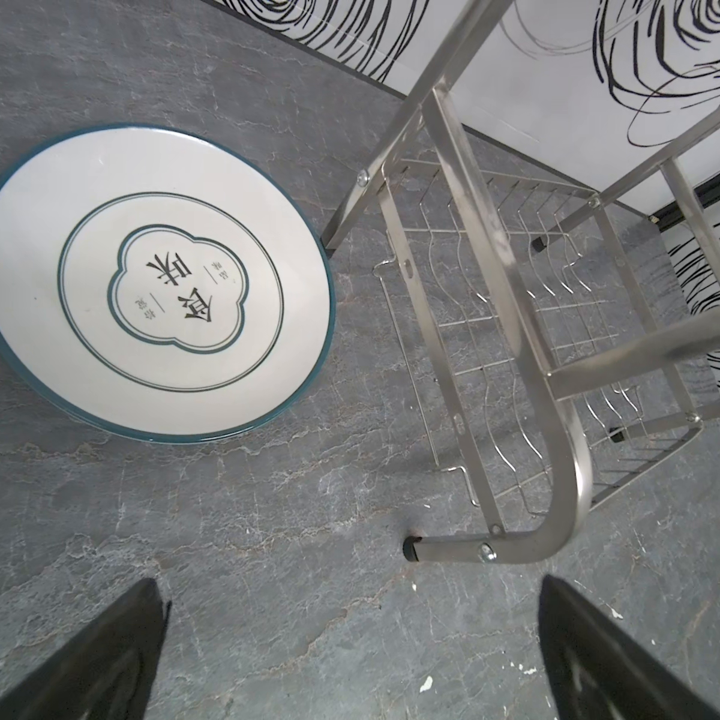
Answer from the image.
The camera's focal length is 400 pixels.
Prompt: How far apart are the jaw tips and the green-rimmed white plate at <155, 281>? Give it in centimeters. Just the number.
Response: 22.7

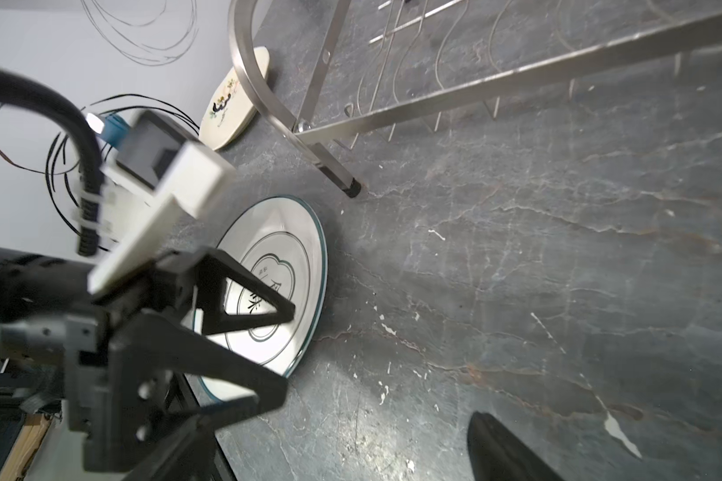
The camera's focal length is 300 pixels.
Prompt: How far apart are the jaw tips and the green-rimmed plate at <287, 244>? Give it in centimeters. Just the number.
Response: 24.2

